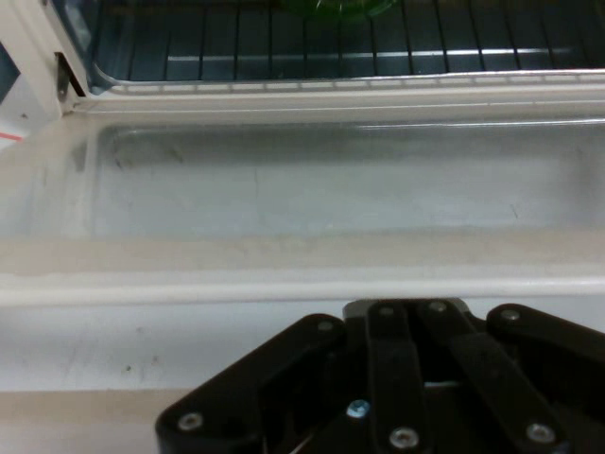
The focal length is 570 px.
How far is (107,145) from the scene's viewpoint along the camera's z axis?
426 mm

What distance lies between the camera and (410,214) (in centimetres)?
39.1

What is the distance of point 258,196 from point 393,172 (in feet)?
0.320

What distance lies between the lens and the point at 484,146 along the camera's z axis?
41.5cm

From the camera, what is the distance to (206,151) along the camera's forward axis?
0.421m

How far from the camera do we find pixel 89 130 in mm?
415

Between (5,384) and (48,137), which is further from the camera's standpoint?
(48,137)

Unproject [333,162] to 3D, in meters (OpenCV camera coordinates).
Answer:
(0.022, -0.046, 0.413)

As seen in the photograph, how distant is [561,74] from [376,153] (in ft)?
0.426

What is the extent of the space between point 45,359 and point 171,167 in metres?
0.152

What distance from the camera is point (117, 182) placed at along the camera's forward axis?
41.1 centimetres

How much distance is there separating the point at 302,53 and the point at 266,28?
0.117 ft

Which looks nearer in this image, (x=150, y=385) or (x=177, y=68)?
(x=150, y=385)

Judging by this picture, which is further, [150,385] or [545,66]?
[545,66]

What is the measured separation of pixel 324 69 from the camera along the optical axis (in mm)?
436

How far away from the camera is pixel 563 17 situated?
17.45 inches

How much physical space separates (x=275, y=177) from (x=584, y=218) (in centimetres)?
21.0

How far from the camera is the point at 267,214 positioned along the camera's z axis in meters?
0.393

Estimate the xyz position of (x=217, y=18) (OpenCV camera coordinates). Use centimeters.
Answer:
(-6.7, -16.4, 45.4)

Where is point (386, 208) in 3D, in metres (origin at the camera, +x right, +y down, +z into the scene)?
(0.057, -0.012, 0.393)
